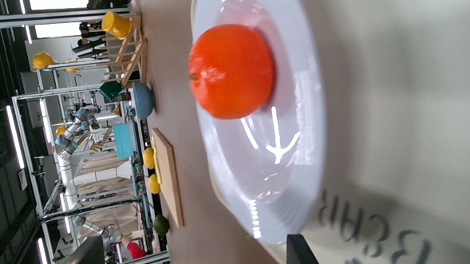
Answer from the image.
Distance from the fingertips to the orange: 12 centimeters.
